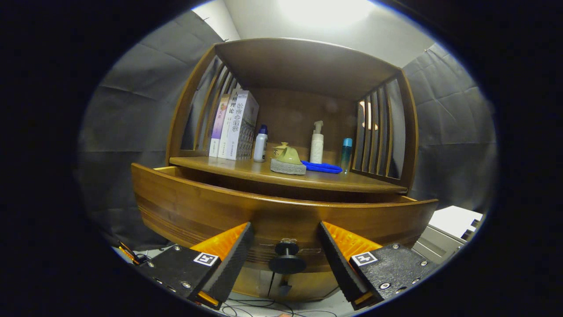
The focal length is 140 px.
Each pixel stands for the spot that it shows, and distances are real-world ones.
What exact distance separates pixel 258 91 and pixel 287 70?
0.695 ft

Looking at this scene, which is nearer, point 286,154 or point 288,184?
point 288,184

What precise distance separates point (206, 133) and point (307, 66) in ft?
1.284

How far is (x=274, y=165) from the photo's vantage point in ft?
0.962

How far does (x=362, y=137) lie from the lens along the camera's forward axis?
50.6cm

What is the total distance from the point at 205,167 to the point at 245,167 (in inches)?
3.55

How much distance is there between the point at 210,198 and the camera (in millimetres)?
133

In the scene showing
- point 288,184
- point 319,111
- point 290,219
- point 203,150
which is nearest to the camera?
point 290,219

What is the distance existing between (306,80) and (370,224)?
53.6 cm

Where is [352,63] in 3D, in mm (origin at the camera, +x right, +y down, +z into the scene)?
(187, -326, 274)

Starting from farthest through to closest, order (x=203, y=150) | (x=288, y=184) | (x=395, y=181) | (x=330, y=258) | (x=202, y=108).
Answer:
(x=203, y=150)
(x=202, y=108)
(x=395, y=181)
(x=288, y=184)
(x=330, y=258)

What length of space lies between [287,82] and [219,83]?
267 millimetres

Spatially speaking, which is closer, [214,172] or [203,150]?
[214,172]

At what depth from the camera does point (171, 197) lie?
0.437ft

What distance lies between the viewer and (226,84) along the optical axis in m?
0.388

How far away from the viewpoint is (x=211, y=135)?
1.309 ft

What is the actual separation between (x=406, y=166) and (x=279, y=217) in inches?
12.16

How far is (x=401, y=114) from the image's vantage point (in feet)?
0.887

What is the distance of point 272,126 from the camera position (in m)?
0.568

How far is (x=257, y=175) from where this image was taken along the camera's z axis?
242 millimetres

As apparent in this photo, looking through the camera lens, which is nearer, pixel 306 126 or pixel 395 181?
pixel 395 181

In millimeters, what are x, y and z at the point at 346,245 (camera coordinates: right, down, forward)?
(48, 74, 90)

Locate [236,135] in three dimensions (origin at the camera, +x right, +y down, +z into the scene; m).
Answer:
(-0.141, -0.095, 0.390)
